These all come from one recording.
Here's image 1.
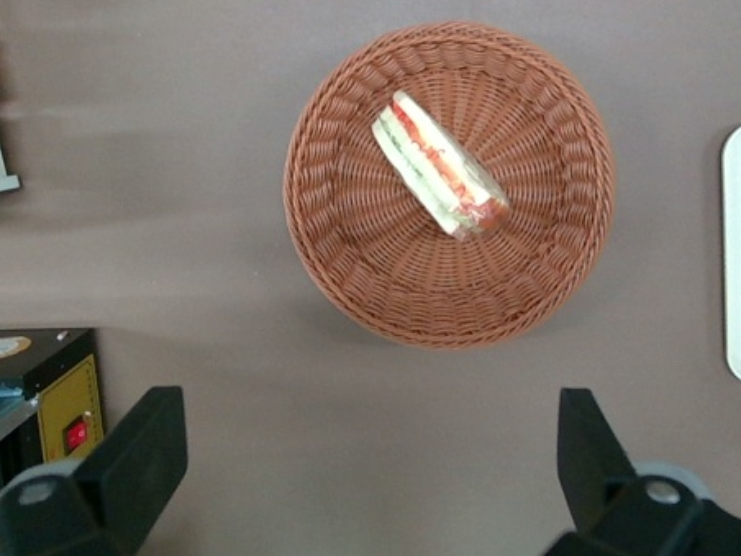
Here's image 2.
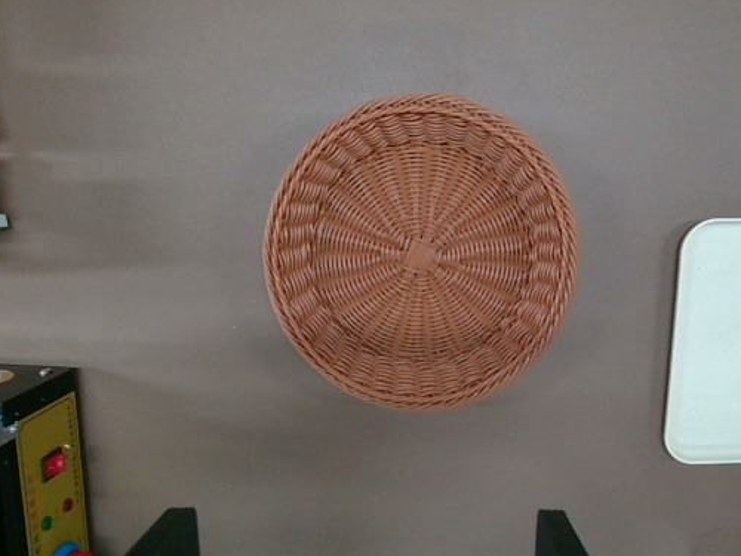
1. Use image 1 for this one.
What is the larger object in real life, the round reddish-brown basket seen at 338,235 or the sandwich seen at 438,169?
round reddish-brown basket
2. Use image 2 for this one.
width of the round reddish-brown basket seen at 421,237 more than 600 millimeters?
nope
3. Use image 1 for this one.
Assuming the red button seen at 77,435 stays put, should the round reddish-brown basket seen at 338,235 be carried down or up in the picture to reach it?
down
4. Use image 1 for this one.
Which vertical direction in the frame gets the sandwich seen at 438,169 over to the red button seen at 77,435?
down
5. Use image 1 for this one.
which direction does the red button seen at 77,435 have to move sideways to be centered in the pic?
right
